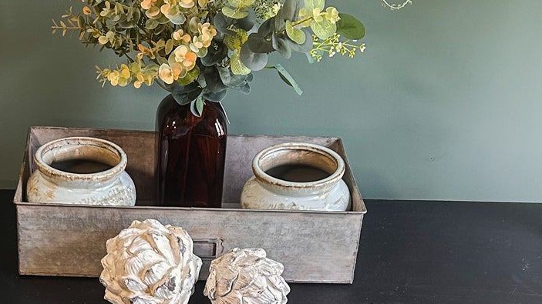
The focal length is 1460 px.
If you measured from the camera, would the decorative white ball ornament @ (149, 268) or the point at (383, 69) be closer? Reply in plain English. The decorative white ball ornament @ (149, 268) is in front.
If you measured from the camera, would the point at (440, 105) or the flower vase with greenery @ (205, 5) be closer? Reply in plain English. The flower vase with greenery @ (205, 5) is in front.
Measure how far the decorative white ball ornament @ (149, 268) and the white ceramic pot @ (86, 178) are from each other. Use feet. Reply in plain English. I get 0.5 feet.
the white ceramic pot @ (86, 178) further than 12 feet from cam no
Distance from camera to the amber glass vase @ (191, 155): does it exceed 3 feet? yes
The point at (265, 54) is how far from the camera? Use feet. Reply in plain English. It's 5.5 feet away.
